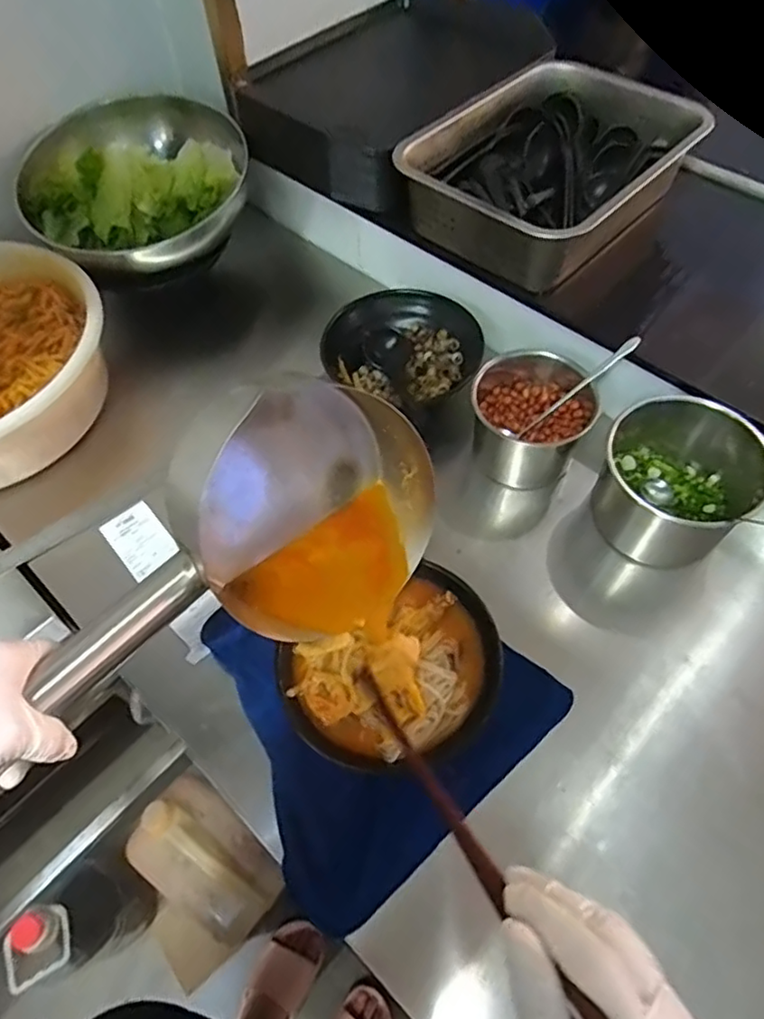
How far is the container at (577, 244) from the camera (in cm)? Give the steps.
Edges: (444, 251), (643, 84)
Actual size ≈ 33.1 cm
Size in the image = sqrt((643 - 444)^2 + (251 - 84)^2) = 260 px
Focal length ≈ 620 px
Distance from the camera = focal length * actual size / size in the image = 620 * 33.1 / 260 = 78.9 cm
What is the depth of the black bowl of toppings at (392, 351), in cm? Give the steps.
Edges: (319, 351), (484, 351)
Actual size ≈ 20.5 cm
Size in the image = 484 - 319 = 165 px
Distance from the camera = focal length * actual size / size in the image = 620 * 20.5 / 165 = 77.0 cm
